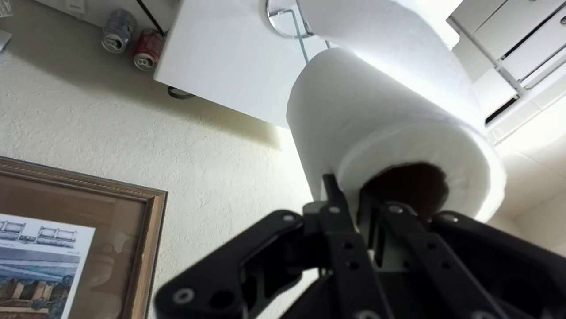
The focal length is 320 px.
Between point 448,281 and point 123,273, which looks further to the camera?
point 123,273

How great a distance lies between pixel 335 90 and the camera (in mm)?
181

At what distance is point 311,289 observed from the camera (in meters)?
0.089

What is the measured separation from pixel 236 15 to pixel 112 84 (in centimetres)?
37.3

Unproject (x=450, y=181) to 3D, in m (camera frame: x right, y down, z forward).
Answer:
(0.077, 0.010, 0.151)

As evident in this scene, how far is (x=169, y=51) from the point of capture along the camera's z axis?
0.606m

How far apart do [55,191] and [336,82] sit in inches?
21.64

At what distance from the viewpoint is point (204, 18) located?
57.1 centimetres

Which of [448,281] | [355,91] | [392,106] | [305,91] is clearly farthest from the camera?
[305,91]

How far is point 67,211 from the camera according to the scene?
53.1cm

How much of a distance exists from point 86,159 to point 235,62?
1.118ft

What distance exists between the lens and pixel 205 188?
71.7 cm

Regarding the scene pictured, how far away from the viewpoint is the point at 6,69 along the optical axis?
2.106 feet

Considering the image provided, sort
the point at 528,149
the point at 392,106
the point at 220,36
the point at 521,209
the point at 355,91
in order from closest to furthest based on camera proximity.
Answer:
the point at 392,106
the point at 355,91
the point at 220,36
the point at 528,149
the point at 521,209

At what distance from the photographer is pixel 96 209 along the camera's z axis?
0.556 m

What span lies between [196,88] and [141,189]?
23.3cm

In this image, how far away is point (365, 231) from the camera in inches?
5.55

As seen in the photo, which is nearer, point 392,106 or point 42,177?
point 392,106

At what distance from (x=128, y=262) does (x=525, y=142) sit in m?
1.311

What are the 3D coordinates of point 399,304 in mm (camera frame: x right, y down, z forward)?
(29, 37, 83)

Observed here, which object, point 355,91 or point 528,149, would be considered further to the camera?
point 528,149

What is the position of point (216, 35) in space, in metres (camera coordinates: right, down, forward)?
(-0.128, -0.231, 0.600)

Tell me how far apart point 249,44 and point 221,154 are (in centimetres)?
28.8
